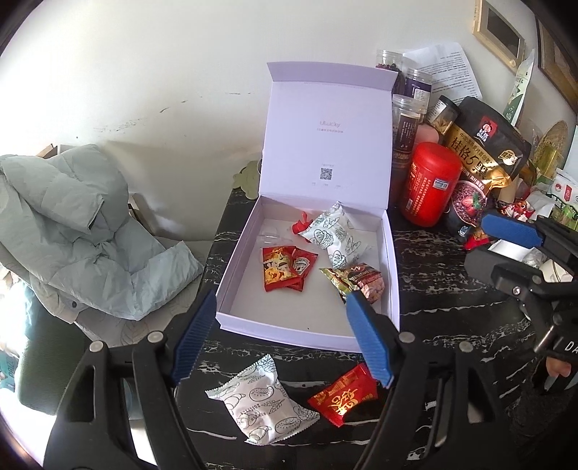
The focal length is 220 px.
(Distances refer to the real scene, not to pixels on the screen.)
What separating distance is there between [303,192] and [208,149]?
345mm

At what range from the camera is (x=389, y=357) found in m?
0.064

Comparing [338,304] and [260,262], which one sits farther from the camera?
[260,262]

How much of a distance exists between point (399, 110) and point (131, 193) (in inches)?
33.83

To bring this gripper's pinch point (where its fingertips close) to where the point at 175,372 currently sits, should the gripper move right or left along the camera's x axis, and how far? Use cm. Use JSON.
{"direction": "left", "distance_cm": 3.6}

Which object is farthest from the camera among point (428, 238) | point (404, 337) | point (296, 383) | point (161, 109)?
point (161, 109)

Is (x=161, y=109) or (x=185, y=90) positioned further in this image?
(x=161, y=109)

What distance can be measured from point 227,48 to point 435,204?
21.60 inches

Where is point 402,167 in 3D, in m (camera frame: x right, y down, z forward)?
(0.229, -0.121, 0.366)

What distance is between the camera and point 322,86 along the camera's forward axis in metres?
0.337

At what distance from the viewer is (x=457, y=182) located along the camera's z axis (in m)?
0.314

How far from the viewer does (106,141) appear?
522 millimetres

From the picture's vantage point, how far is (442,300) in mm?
283

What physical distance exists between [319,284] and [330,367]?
0.124 meters

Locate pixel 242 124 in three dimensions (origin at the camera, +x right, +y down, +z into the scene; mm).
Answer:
(-101, -268, 506)

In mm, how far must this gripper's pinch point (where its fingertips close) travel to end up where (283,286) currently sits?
186

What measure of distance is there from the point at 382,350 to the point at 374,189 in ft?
1.062

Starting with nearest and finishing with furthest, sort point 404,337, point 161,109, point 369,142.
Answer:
point 404,337 < point 369,142 < point 161,109

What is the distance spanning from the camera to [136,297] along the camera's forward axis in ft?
1.767

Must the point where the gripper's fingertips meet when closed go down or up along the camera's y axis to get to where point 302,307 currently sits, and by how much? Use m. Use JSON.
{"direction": "down", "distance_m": 0.071}

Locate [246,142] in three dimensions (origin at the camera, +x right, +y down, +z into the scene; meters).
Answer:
(-0.093, -0.233, 0.541)

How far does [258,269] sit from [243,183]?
0.806 ft

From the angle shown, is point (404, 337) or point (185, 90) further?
point (185, 90)

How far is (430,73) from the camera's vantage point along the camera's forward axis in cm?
32.0

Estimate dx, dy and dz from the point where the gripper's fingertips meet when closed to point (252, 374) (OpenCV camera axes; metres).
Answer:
(-0.034, 0.131, 0.089)

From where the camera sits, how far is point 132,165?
0.595 meters

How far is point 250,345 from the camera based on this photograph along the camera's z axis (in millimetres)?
265
